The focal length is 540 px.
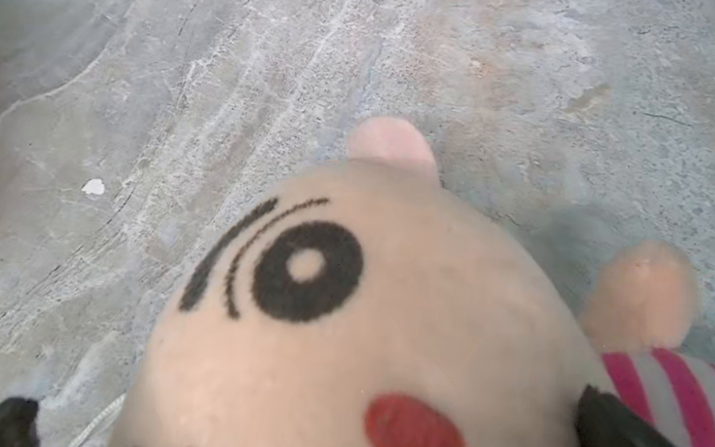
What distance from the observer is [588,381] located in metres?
0.103

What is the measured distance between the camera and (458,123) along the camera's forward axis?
0.249 m

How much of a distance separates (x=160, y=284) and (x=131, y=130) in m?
0.070

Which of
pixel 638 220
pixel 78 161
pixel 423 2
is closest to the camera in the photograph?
pixel 78 161

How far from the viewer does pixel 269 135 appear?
0.761 ft

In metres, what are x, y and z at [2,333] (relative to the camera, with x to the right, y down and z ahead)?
(-0.119, 0.034, 0.178)

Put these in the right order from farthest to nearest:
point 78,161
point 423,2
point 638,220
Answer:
point 423,2
point 638,220
point 78,161

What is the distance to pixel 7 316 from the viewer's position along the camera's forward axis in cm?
18.0

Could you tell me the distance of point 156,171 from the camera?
8.47 inches

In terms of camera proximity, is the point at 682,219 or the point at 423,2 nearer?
the point at 682,219

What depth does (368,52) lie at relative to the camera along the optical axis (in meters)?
0.264

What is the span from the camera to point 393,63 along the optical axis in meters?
0.263

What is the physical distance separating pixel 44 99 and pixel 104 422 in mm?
135

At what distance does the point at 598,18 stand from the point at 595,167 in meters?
0.101

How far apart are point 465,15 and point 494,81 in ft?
0.153

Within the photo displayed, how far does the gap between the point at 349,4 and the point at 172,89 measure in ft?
0.348

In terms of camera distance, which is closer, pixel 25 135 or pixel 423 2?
pixel 25 135

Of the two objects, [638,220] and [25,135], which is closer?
[25,135]

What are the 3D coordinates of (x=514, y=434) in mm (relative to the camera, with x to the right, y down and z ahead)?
(22, 27, 87)

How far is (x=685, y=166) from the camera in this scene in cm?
25.4

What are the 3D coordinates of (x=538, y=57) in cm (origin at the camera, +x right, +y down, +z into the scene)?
(9.0, -8.0, 27.7)

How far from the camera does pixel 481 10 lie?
29.0cm

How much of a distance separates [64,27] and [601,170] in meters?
0.259
